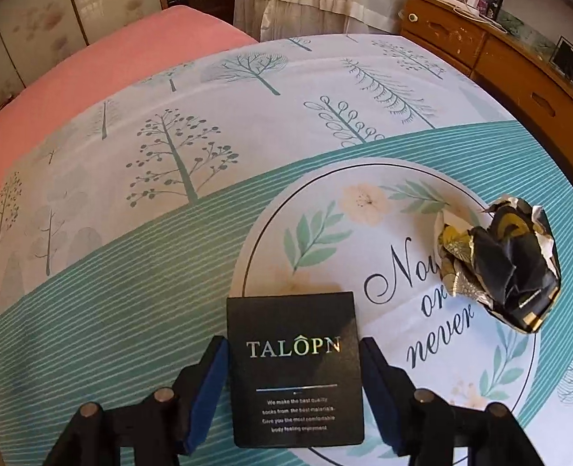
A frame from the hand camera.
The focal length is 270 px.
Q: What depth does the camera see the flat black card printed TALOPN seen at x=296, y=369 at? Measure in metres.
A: 0.11 m.
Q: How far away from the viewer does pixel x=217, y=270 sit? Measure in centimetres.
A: 14 cm.
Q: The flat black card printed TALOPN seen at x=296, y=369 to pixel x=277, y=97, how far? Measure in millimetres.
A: 213 mm.
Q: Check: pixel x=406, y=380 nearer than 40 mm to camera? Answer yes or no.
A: No.
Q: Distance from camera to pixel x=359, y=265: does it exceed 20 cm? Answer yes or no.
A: No.
